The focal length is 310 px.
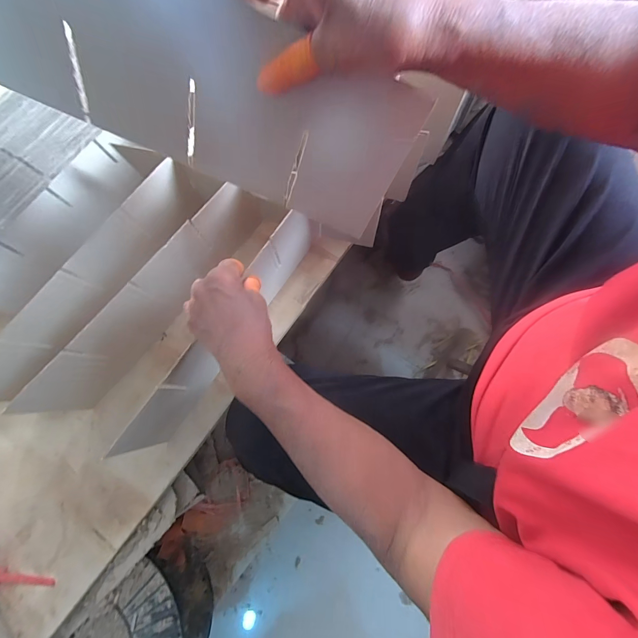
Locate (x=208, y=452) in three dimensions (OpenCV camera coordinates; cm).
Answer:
(-17.5, 21.1, 49.7)

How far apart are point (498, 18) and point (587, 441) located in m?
0.265

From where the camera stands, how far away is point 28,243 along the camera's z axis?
46.3 centimetres

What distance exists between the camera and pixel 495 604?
0.166 meters

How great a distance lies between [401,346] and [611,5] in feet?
2.150

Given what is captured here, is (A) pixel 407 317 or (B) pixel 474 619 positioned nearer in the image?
(B) pixel 474 619

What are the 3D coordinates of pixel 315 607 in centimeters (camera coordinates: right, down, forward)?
(-0.7, 62.6, 68.5)

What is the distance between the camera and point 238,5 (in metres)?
0.213

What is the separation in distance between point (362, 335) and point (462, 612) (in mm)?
650

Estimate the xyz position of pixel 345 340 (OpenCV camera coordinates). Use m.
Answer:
(0.067, 0.054, 0.806)

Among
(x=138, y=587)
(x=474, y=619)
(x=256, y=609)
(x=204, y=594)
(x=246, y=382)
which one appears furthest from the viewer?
(x=256, y=609)

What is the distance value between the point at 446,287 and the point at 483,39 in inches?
26.19

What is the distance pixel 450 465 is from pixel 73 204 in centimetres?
61.2

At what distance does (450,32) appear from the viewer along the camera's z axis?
0.199m

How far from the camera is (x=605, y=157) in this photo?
0.318 meters

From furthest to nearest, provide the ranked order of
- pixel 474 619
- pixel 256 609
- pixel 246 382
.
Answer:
pixel 256 609, pixel 246 382, pixel 474 619

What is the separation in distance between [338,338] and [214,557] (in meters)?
0.500

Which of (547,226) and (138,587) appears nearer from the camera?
(547,226)

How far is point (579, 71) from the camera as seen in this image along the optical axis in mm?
225

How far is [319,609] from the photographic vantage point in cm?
68.7

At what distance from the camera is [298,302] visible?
0.482 meters

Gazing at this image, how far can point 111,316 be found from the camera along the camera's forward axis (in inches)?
14.21

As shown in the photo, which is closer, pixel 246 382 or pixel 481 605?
pixel 481 605
